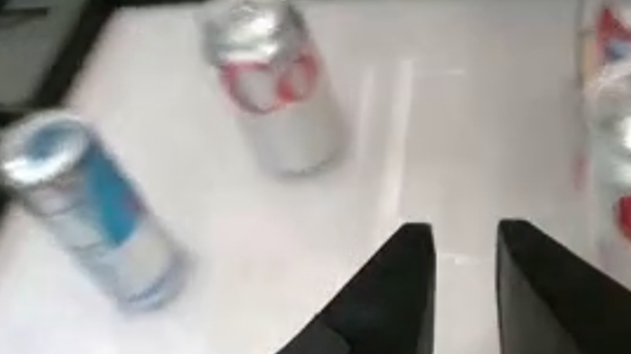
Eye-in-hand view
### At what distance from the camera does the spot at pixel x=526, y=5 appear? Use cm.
About 57.5cm

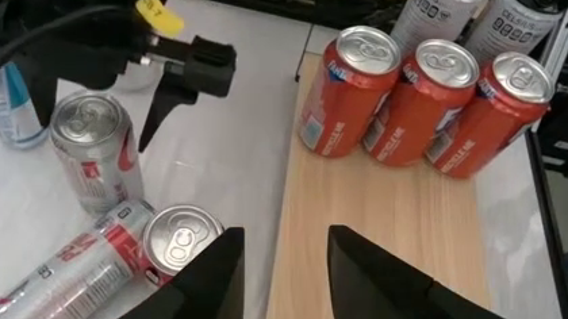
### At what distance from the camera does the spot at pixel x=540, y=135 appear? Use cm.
About 75.0cm

